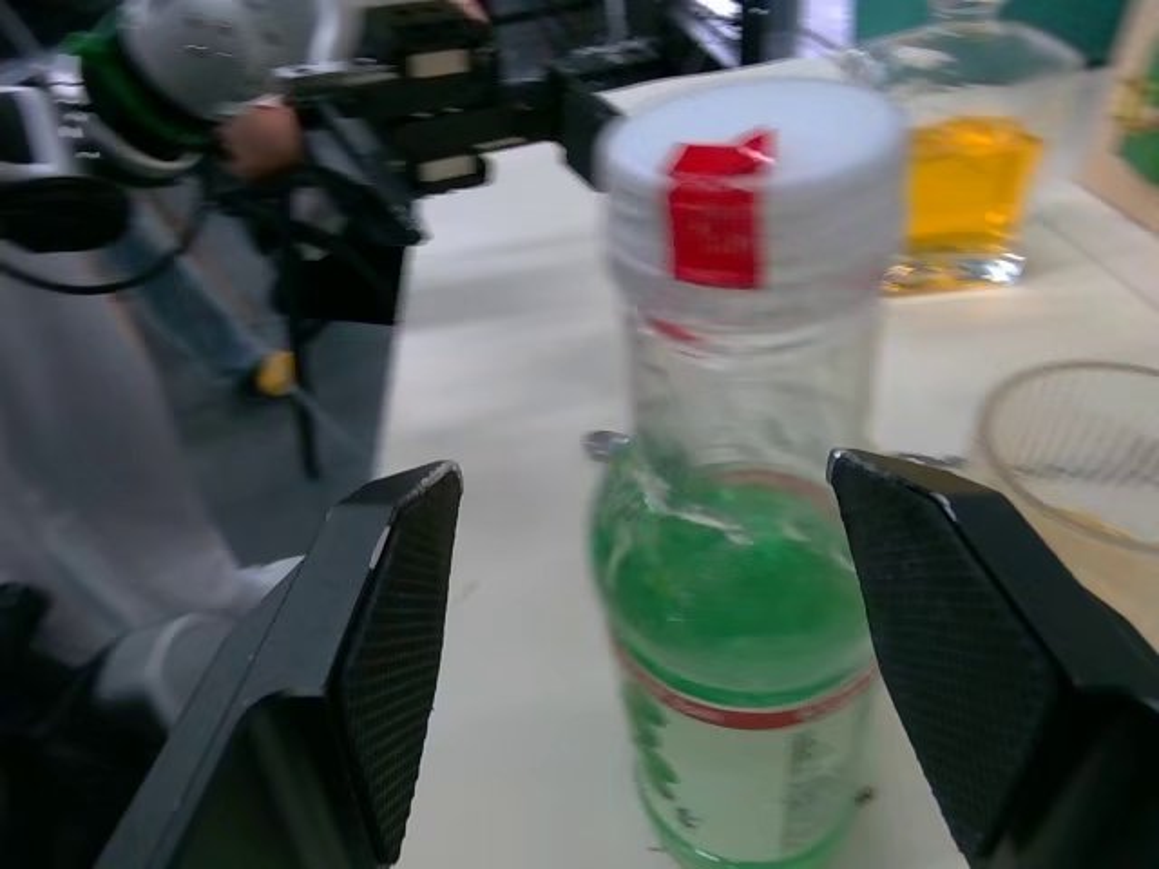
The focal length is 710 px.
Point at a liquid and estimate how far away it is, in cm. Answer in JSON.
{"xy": [951, 254], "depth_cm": 36.6}
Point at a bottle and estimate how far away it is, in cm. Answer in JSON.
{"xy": [754, 194], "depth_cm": 7.7}
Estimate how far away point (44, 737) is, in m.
0.371
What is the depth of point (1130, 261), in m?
0.377
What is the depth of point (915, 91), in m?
0.324
